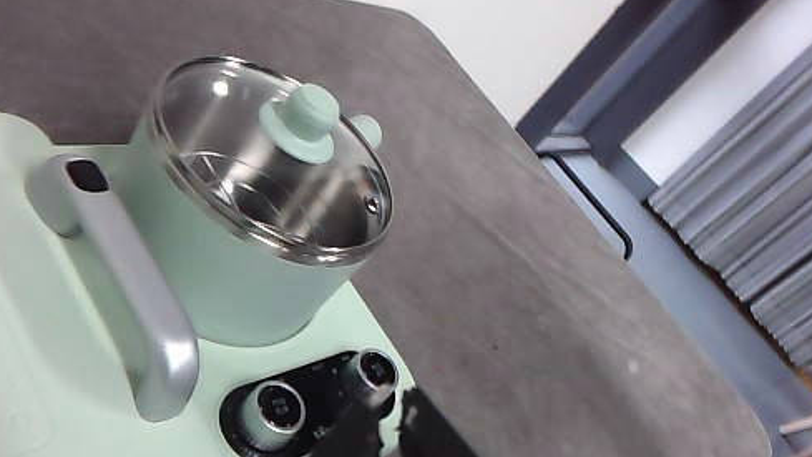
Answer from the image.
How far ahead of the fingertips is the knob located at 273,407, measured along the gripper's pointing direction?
0.241 m.
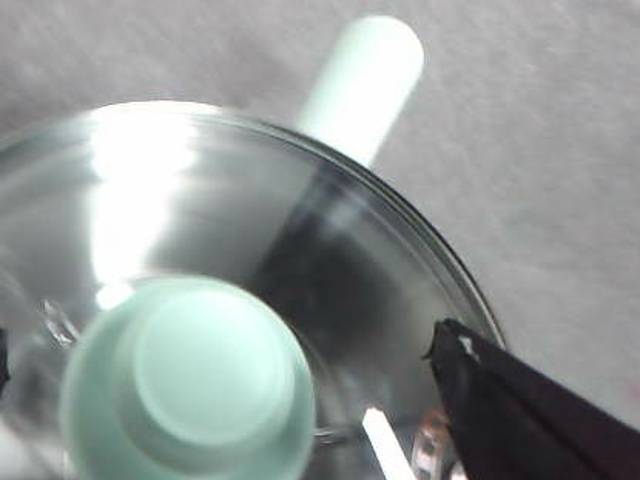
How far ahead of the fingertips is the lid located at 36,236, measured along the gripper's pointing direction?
0.058 m.
